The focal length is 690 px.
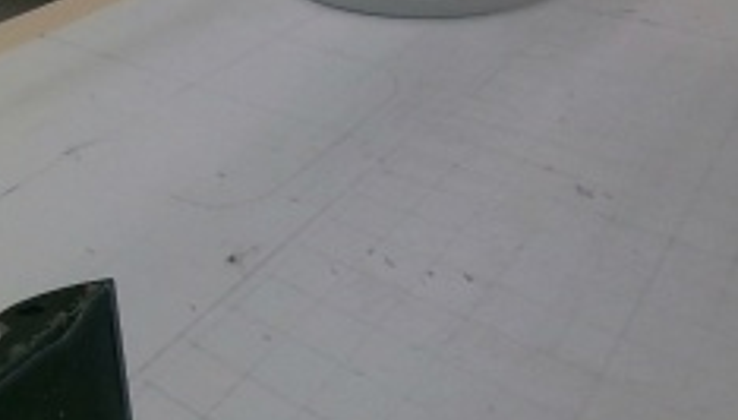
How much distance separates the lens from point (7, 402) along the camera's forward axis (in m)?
0.06

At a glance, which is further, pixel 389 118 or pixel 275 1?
pixel 275 1

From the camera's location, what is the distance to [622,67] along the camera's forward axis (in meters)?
0.38

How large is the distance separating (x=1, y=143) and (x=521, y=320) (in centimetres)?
25.7

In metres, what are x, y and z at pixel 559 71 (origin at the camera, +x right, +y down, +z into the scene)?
(0.104, -0.075, 0.379)

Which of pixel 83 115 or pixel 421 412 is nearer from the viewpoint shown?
pixel 421 412

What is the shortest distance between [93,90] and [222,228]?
0.495 ft

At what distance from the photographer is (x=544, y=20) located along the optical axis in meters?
0.44

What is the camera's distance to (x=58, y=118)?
35.0 centimetres

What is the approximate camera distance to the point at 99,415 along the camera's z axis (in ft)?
0.27

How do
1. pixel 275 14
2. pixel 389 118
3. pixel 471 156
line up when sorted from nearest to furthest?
pixel 471 156
pixel 389 118
pixel 275 14

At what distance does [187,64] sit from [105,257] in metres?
0.16

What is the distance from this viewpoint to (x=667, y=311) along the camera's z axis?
0.764 ft

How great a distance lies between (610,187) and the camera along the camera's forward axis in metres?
0.29

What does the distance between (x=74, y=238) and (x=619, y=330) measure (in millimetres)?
208

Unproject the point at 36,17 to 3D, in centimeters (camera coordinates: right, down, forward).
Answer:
(-21.3, -12.2, 45.5)

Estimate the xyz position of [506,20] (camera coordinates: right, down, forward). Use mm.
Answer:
(85, -116, 434)

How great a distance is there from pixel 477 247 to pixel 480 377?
64 millimetres

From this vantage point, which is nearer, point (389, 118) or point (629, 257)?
point (629, 257)

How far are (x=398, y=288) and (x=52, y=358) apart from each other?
179 millimetres

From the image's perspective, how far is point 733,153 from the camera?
1.025 feet

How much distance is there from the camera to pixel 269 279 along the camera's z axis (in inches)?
9.85

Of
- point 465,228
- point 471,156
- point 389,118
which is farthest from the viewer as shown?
point 389,118
